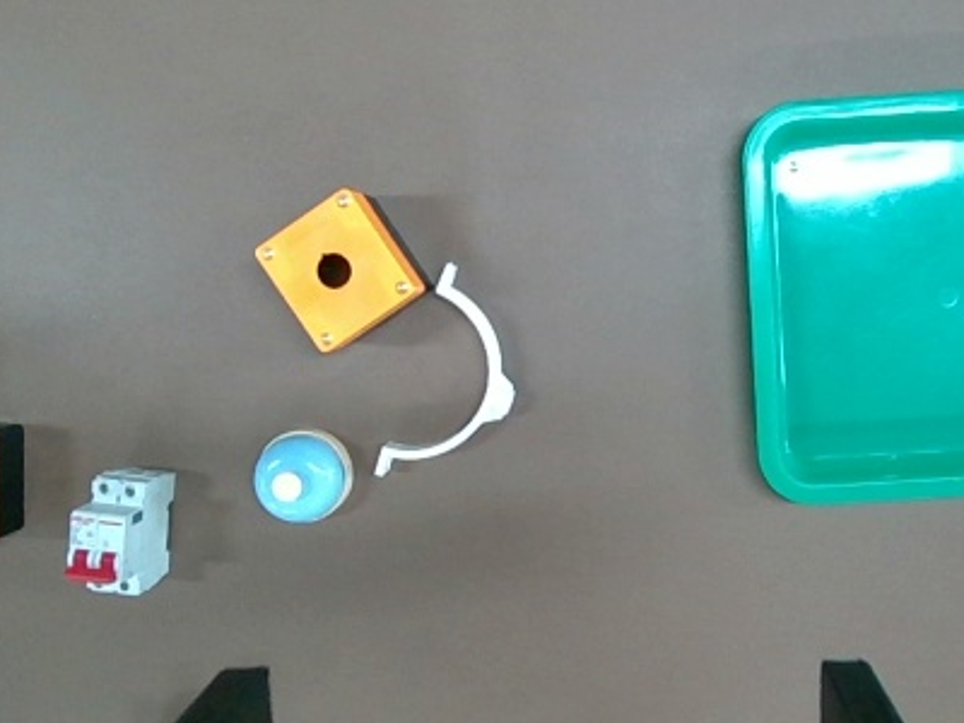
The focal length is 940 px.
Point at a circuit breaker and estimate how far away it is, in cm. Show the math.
Pixel: (121, 533)
Endpoints: (115, 593), (124, 470)
Apparent size = sqrt((124 - 115)**2 + (593 - 470)**2) = 123 px
Real size ~ 8.0 cm
Distance from the camera = focal length * real size / apparent size = 940 * 8.0 / 123 = 61.1 cm
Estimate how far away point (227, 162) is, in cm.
63.4
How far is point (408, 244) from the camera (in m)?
0.636
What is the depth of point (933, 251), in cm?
62.9
